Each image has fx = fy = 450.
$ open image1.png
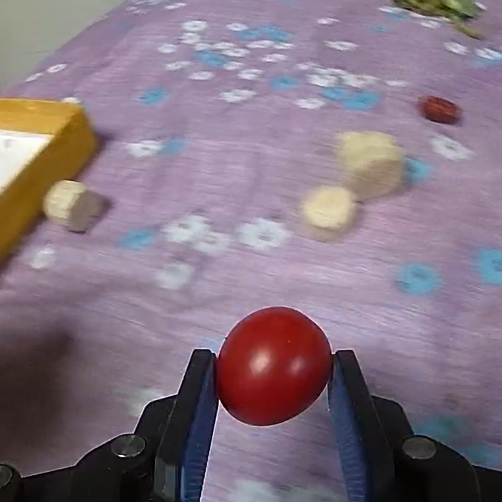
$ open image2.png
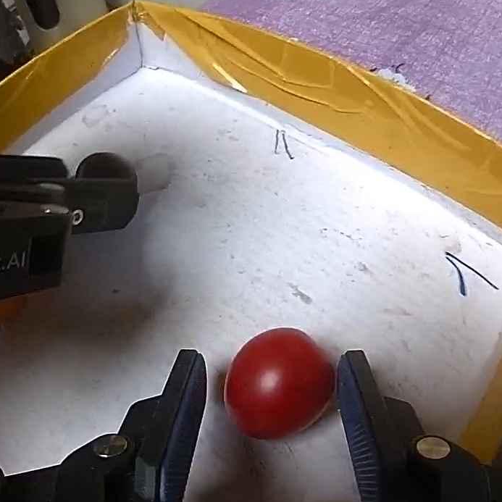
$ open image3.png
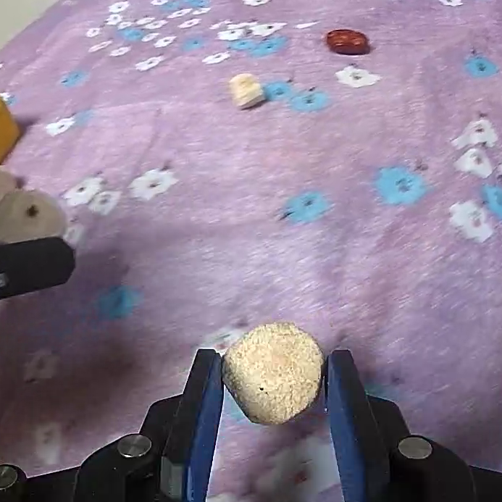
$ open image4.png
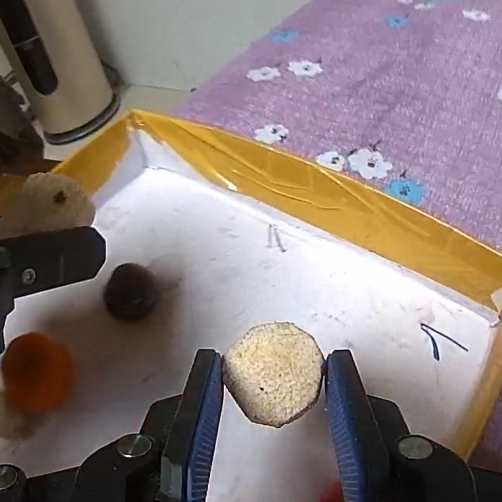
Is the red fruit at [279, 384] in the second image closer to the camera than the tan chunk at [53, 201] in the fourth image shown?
Yes
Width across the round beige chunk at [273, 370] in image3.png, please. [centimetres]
Roughly 2.7 centimetres
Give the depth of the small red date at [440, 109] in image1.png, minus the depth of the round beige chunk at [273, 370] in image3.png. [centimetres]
17.3 centimetres
